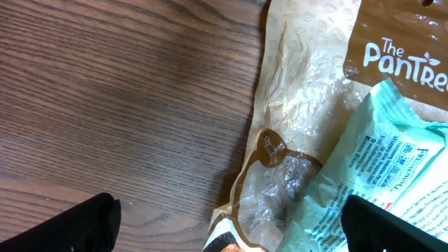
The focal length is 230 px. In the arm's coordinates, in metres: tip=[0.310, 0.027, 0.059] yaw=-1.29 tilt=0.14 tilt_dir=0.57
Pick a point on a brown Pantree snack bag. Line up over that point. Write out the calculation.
Brown Pantree snack bag: at (344, 44)
Spot straight below the gripper: (227, 144)
Gap right in the image ≈ 0.059 m
Gap up in the image ≈ 0.066 m
Image right, in the arm's axes = (cos(yaw), sin(yaw)) = (cos(-1.29), sin(-1.29)) = (0.277, -0.961)
Image up, in the arm's axes = (-sin(yaw), cos(yaw)) = (0.961, 0.277)
Move = gap right · image right + gap up · image up = 0.059 · (0.277, -0.961) + 0.066 · (0.961, 0.277) = (0.080, -0.038) m
Target = tip + move = (0.310, 0.027) + (0.080, -0.038) = (0.390, -0.011) m
Distance to move = √(0.080² + (-0.038)²) = 0.089 m
Lined up before moving (within 0.02 m)? 0.089 ≥ 0.02, so no
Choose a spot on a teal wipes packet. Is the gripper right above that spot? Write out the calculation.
Teal wipes packet: at (389, 151)
Spot straight below the gripper: (227, 144)
Gap right in the image ≈ 0.070 m
Gap up in the image ≈ 0.023 m (as if seen from straight overhead; perspective puts the point's pixel below the landing spot)
Image right, in the arm's axes = (cos(yaw), sin(yaw)) = (cos(-1.29), sin(-1.29)) = (0.277, -0.961)
Image up, in the arm's axes = (-sin(yaw), cos(yaw)) = (0.961, 0.277)
Move = gap right · image right + gap up · image up = 0.070 · (0.277, -0.961) + 0.023 · (0.961, 0.277) = (0.041, -0.061) m
Target = tip + move = (0.310, 0.027) + (0.041, -0.061) = (0.351, -0.034) m
Distance to move = √(0.041² + (-0.061)²) = 0.073 m
Lined up (within 0.02 m)? 0.073 ≥ 0.02, so no
